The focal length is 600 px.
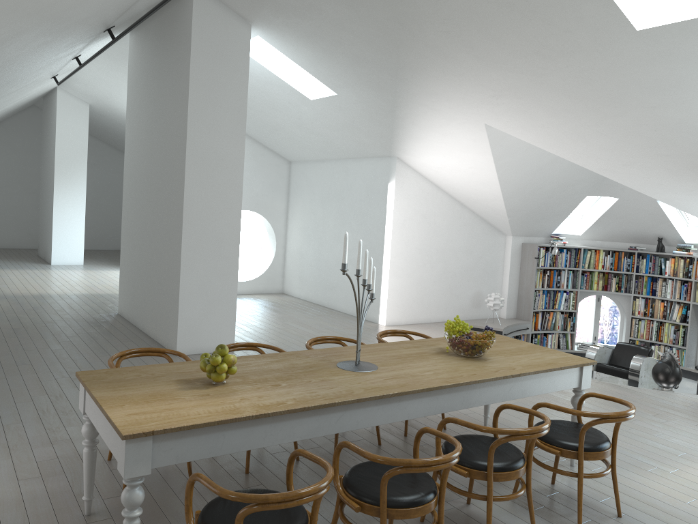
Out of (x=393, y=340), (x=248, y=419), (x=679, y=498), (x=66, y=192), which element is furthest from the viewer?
(x=66, y=192)

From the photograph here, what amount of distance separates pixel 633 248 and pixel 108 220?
48.8ft

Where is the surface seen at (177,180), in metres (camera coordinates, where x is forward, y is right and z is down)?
(6.92, -1.96, -0.73)

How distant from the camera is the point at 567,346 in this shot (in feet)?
35.9

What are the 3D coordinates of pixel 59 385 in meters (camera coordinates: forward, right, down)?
(5.55, -2.66, 1.30)

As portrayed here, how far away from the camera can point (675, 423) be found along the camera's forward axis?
5.60 meters

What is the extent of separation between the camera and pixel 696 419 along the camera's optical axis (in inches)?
226

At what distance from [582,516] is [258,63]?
6.45m

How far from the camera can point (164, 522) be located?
3.35 metres

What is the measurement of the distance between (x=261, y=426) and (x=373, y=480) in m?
0.61

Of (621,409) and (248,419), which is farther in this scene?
(621,409)

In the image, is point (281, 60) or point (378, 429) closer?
point (378, 429)

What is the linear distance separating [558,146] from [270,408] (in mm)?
5072

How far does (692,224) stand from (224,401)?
32.0ft

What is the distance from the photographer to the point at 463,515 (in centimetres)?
363

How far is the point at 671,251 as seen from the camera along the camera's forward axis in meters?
10.6

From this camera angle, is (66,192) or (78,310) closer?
(78,310)

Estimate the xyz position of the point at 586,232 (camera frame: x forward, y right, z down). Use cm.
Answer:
(1093, 430, -21)

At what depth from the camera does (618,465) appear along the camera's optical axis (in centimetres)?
454

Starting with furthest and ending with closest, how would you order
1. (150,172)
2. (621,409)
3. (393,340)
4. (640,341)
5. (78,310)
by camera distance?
(640,341), (78,310), (393,340), (150,172), (621,409)

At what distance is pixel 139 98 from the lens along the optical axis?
8292mm

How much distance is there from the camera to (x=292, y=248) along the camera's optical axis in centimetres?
1184

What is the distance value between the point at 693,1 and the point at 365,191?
6133mm
